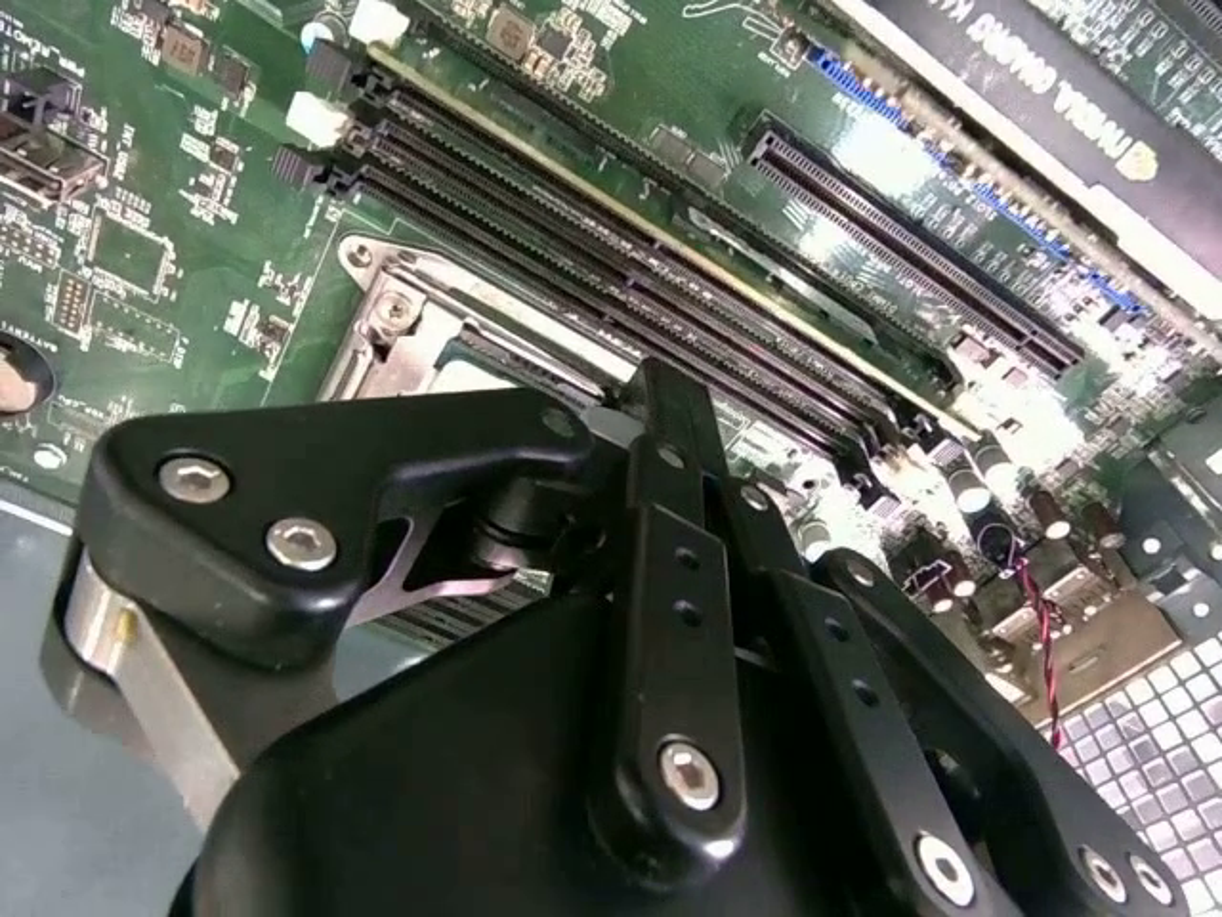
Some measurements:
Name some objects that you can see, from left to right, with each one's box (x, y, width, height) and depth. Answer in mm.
green motherboard: [0, 0, 1214, 502], 174 mm
red and black wire: [1014, 558, 50, 193], 187 mm

